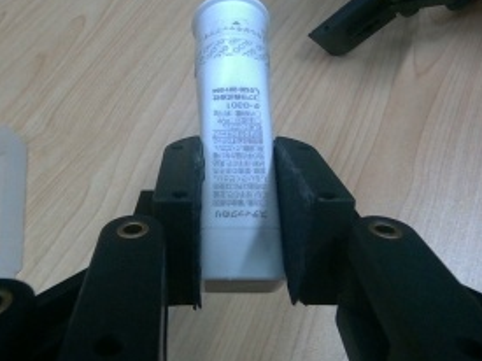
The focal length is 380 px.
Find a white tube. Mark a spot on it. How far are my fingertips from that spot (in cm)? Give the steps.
Where the fingertips would meet: pixel (234, 183), depth ≈ 11.4 cm
White tube: pixel (235, 123), depth ≈ 10.2 cm
Ahead = object depth − fingertip depth = 10.2 − 11.4 = -1.2 cm
Right of the fingertips ≈ 0.0 cm
Down from the fingertips ≈ -1.7 cm
Total distance = √(ahead² + right² + down²) = √((-1.2)² + 0.0² + (-1.7)²) = 2.1 cm
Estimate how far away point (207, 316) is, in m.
0.157
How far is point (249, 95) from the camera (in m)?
0.108
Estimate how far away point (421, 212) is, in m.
0.170
